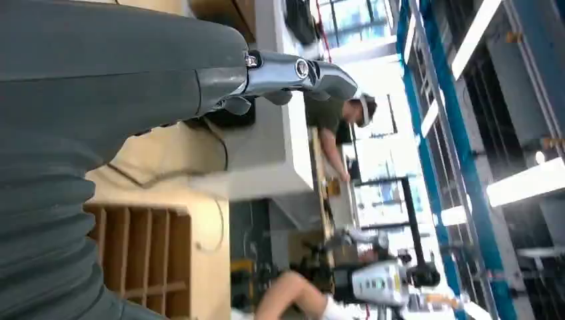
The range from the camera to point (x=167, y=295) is 0.39 m.
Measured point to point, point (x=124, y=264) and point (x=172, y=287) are 0.08 m apart.
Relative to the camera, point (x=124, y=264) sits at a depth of 0.34 m.
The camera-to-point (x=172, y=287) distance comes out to 0.39 m.
